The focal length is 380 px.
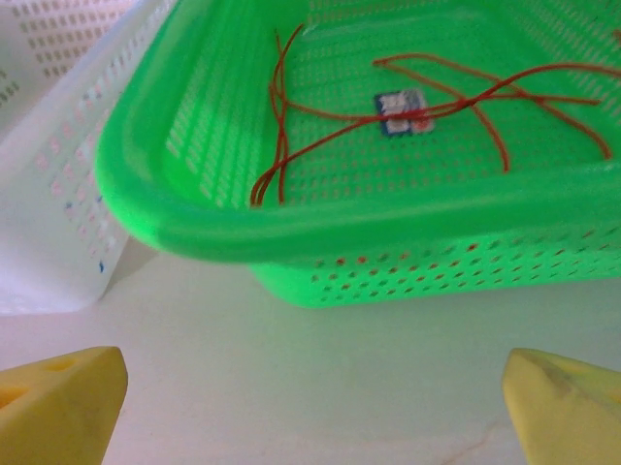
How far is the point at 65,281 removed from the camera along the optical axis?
6.91 inches

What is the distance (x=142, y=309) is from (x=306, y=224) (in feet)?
0.481

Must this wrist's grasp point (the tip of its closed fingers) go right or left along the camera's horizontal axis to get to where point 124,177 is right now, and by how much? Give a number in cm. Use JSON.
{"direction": "left", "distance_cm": 5.7}

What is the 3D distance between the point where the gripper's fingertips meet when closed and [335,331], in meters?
0.082

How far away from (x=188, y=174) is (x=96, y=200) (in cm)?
5.7

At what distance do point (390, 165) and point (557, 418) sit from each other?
0.591 ft

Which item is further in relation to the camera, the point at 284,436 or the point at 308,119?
the point at 308,119

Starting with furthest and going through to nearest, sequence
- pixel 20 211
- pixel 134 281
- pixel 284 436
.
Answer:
pixel 134 281 > pixel 284 436 > pixel 20 211

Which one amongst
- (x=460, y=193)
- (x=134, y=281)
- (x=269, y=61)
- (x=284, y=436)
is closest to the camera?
(x=460, y=193)

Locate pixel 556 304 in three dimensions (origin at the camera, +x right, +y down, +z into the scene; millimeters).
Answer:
(109, 32, 166)

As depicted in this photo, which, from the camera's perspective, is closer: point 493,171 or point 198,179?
point 198,179

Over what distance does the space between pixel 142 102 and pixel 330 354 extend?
0.425ft

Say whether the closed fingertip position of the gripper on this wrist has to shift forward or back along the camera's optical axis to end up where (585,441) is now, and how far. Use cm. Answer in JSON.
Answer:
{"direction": "back", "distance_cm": 2.6}

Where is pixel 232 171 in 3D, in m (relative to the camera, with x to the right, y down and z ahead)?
(-0.040, -0.032, 0.200)

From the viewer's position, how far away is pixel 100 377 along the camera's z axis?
0.280 ft

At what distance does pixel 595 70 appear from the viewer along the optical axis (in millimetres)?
226

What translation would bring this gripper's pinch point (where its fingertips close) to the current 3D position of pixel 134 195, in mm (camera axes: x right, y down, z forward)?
(-51, -44, 13)

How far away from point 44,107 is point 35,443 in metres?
0.120

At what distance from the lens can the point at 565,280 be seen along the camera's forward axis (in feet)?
0.525

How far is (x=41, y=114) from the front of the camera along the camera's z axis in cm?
13.5

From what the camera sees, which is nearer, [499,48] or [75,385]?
[75,385]

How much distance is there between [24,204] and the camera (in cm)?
12.9

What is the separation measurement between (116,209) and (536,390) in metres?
0.114

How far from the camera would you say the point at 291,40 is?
0.361 metres

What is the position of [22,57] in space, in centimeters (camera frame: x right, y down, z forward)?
(-28.8, -17.7, 38.1)

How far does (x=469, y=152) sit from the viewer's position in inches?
9.15

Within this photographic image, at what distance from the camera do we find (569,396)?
7.2cm
